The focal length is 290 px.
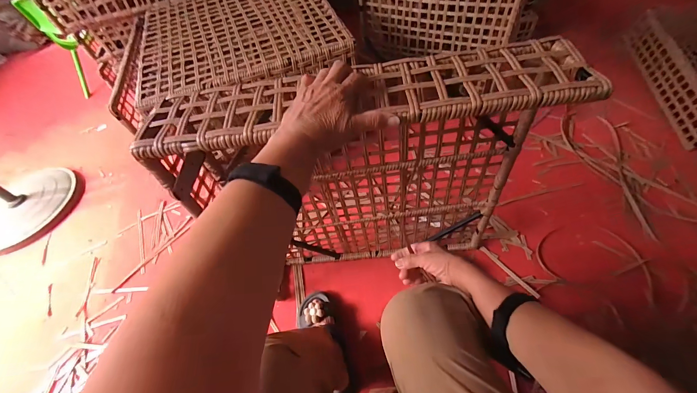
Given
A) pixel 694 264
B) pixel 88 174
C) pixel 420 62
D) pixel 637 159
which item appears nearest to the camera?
pixel 420 62

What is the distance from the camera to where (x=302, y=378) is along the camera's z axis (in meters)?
0.396

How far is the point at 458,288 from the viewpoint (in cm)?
47.0

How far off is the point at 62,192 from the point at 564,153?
201.5cm

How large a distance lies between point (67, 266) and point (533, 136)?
1.785m

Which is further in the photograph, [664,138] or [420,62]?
[664,138]

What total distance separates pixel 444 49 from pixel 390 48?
25.2 centimetres

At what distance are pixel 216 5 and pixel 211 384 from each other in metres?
1.295

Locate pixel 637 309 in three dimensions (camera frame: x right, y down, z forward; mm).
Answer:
(812, 316, 827)

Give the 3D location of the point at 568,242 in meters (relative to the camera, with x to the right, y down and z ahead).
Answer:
(0.732, 0.152, 0.983)

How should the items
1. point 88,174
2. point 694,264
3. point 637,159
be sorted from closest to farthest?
point 694,264 → point 637,159 → point 88,174

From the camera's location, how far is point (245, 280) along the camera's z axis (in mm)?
197

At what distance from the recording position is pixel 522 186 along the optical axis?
1.089 metres

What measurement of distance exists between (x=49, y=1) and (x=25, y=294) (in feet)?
3.536

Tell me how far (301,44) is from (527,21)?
3.984 feet

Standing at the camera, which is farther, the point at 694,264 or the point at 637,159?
the point at 637,159

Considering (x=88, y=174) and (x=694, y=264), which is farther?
(x=88, y=174)

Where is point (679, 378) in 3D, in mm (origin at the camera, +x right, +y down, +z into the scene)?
(822, 453, 733)

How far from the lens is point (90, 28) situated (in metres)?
1.227

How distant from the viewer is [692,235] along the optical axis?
90.8 cm

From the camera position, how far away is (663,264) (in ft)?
2.735

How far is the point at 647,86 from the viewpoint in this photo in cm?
130.3

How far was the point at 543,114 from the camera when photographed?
1246mm
